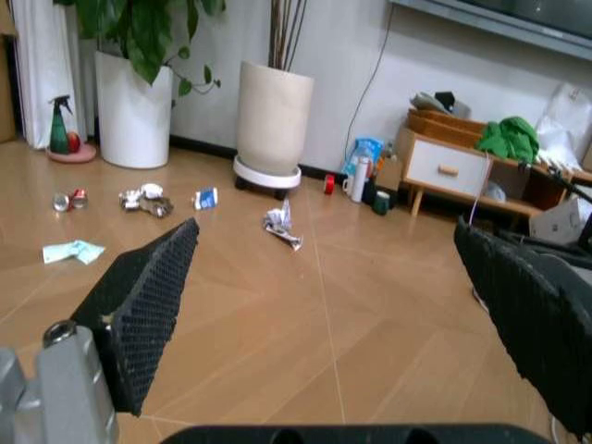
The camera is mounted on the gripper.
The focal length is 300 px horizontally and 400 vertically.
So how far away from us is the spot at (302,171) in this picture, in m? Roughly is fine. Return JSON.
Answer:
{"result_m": 2.13}
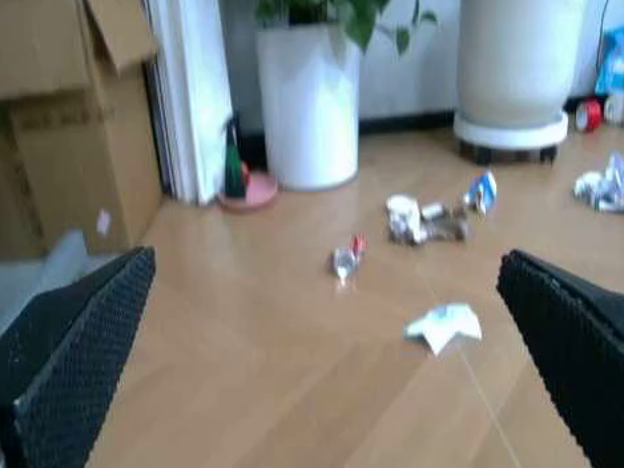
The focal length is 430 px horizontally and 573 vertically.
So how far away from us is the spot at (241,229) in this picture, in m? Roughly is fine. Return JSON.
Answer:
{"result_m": 1.33}
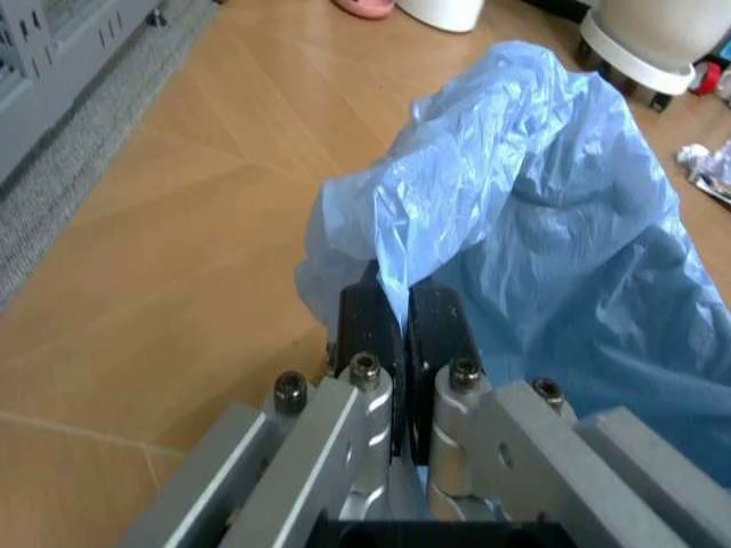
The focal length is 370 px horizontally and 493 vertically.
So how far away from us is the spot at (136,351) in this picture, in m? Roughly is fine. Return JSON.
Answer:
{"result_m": 0.45}
